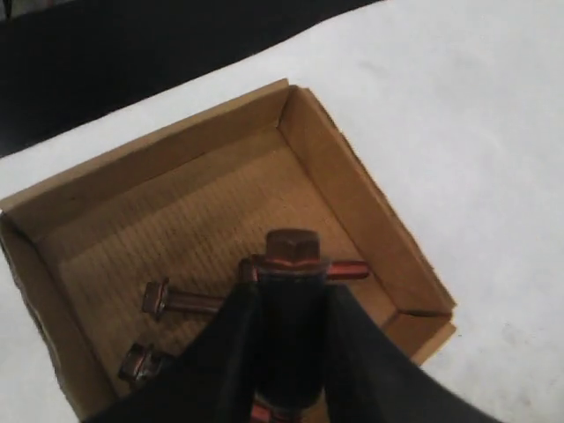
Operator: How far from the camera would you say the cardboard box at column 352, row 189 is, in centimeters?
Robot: Maybe 23.8 centimeters.
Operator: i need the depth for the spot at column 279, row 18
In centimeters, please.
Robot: Its depth is about 29.8 centimeters.
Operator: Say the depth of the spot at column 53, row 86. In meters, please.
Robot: Close to 0.238 meters.
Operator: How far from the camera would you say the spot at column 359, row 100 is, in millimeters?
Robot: That's 294 millimeters.
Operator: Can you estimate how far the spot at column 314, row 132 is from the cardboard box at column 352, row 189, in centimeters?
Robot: Straight line: 3.9 centimeters.
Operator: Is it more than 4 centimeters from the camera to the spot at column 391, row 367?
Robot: Yes.
